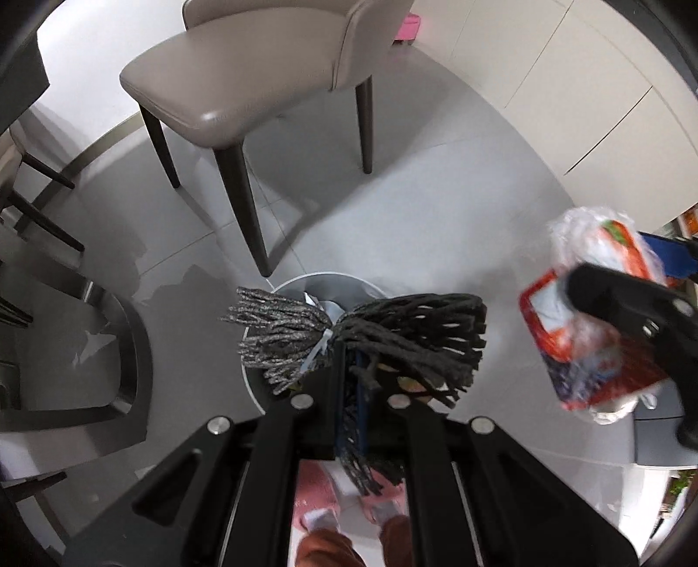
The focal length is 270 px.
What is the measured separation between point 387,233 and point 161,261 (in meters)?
0.62

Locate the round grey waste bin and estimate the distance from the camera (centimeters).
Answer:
[306,286], 39.4 centimeters

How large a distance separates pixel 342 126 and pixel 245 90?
666mm

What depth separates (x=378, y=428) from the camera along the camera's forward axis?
0.07 meters

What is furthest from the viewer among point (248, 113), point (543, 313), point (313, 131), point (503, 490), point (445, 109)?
point (445, 109)

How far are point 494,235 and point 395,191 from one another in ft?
1.12

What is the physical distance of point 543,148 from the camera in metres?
0.90

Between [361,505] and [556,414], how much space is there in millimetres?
671

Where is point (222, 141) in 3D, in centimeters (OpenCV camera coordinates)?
(-14.4, -15.9, 24.5)

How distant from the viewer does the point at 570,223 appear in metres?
0.07

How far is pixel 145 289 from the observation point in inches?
22.52

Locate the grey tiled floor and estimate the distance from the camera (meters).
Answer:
[436,210], 0.741 meters

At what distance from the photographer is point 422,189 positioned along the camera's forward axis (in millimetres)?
757

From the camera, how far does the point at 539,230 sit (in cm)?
78.9

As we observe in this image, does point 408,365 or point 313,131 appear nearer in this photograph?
point 408,365

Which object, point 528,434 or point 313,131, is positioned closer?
point 528,434

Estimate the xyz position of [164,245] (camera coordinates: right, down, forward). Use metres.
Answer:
(-0.521, -0.108, 0.615)

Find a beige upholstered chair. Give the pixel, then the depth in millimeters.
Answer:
(244, 83), 230 millimeters

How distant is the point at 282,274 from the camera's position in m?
0.63

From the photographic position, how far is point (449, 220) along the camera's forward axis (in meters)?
0.74
